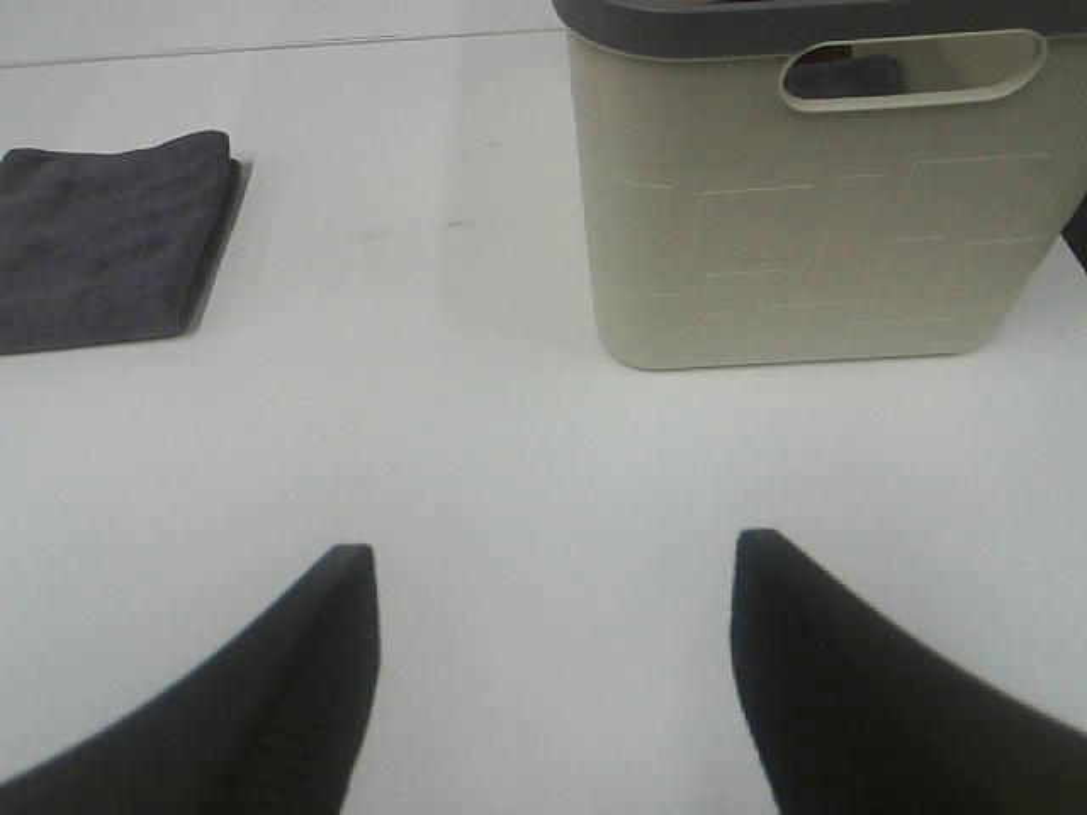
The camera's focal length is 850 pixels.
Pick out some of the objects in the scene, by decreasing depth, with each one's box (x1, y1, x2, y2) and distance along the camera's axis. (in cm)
dark gray folded cloth: [0, 131, 239, 353]; 51.1 cm
beige plastic bin: [555, 0, 1087, 368]; 36.4 cm

